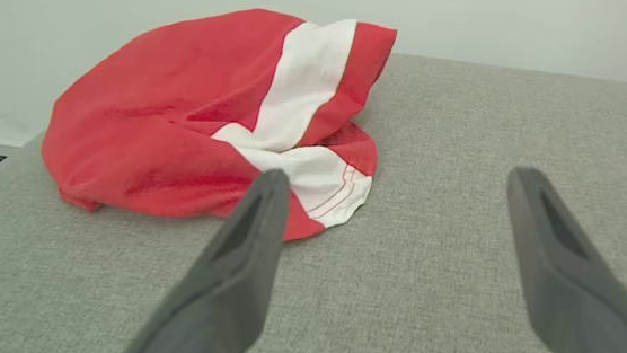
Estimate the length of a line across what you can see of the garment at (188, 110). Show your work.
Real span ≈ 18.9 cm
Edge pixels: (65, 92), (370, 137)
Apparent span = √((370 − 65)² + (137 − 92)²) = 308 px
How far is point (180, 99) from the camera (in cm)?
31.4
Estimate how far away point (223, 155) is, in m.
0.26
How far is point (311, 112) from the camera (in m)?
0.30
